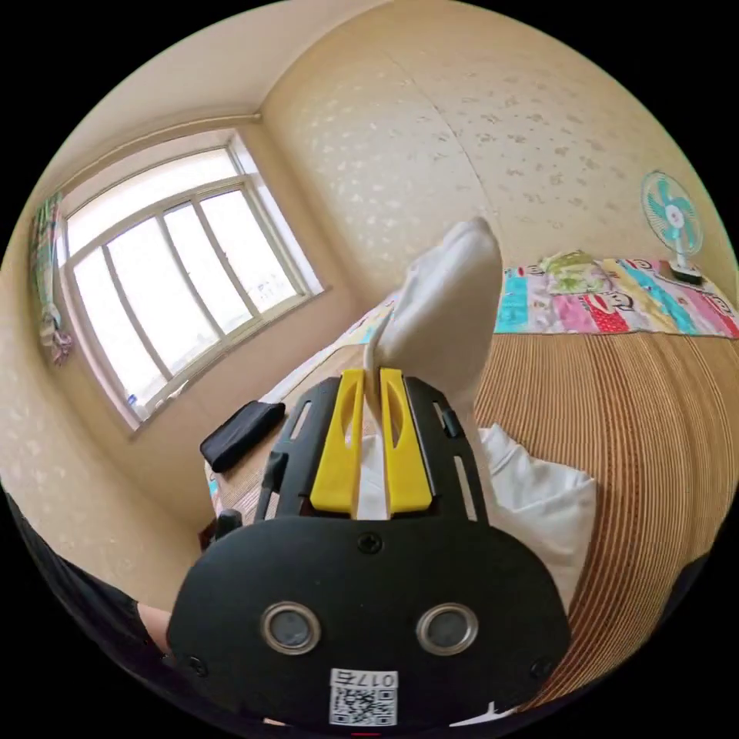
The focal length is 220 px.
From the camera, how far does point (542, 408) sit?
339 mm

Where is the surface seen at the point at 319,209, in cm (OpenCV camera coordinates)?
(-41.9, -145.3, 152.5)

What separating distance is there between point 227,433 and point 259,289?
130.4cm

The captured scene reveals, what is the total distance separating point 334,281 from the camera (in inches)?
70.11

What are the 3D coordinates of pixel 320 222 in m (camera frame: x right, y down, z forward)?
(-0.413, -1.369, 1.601)

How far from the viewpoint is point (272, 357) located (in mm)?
1497

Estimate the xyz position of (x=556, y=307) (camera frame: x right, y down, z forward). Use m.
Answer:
(0.672, -0.246, 0.565)

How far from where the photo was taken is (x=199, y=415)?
3.917ft

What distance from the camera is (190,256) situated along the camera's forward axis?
3.873ft

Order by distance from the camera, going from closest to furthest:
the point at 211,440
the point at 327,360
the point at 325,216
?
1. the point at 211,440
2. the point at 327,360
3. the point at 325,216

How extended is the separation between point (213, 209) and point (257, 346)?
4.441ft

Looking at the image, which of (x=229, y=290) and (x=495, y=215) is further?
(x=229, y=290)

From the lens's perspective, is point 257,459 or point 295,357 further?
point 295,357

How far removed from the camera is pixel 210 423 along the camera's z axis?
1.24m

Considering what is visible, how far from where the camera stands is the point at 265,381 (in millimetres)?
1470

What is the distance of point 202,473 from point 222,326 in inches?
42.86

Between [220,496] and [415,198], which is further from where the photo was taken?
[415,198]

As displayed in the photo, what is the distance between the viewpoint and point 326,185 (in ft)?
4.36

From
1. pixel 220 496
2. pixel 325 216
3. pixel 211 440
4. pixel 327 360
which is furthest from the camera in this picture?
pixel 325 216

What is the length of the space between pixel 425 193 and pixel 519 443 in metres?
1.44

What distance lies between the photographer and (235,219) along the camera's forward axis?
1378 mm

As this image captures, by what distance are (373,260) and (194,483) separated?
7.106ft

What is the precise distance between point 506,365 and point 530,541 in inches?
16.16
